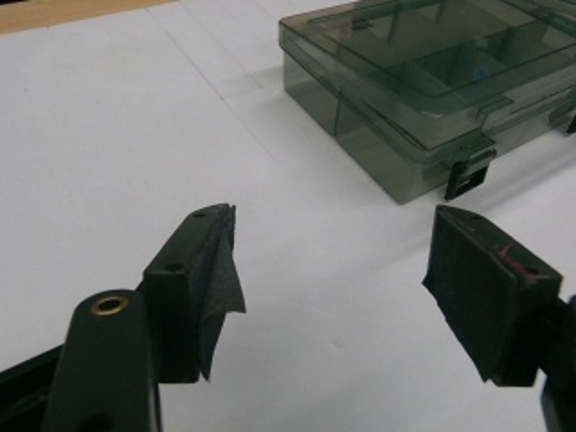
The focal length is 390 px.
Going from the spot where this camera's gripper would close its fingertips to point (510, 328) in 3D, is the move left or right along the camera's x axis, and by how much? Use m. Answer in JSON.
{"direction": "right", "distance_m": 0.030}

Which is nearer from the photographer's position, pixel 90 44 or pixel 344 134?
pixel 344 134

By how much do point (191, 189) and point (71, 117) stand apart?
102 mm

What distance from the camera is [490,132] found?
0.648 ft

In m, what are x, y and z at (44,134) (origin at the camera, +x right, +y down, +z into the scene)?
(-0.147, -0.049, 0.236)

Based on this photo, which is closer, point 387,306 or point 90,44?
point 387,306

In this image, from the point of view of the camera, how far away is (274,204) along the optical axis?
0.688 ft

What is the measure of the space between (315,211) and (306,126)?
7.1 cm

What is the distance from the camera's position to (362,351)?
161mm

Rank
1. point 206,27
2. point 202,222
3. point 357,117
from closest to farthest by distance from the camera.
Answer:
point 202,222
point 357,117
point 206,27

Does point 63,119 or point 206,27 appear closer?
point 63,119

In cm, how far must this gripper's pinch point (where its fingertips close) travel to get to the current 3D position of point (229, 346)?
7.4

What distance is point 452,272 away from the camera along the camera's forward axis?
0.09 m

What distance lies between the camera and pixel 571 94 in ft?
0.74

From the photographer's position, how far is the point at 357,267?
0.19 m

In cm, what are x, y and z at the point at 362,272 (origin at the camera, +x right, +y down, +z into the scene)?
(3.5, 2.7, 18.5)

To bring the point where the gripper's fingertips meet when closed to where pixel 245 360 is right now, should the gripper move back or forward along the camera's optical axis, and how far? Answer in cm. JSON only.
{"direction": "forward", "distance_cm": 4.3}

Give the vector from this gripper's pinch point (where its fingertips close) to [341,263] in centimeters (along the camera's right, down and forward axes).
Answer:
(1.4, 1.5, 7.5)

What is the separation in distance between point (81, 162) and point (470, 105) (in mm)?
207

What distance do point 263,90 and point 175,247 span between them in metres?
0.22

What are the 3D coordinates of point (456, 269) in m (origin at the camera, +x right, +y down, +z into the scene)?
(0.038, 0.012, 0.088)

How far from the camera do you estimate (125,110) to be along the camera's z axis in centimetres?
25.4

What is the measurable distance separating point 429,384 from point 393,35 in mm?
232

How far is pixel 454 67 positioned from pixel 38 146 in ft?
0.86

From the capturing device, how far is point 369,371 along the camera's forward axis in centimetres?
15.6

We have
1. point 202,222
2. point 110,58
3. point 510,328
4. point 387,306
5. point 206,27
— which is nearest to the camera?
point 510,328

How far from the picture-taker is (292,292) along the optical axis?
6.97 inches
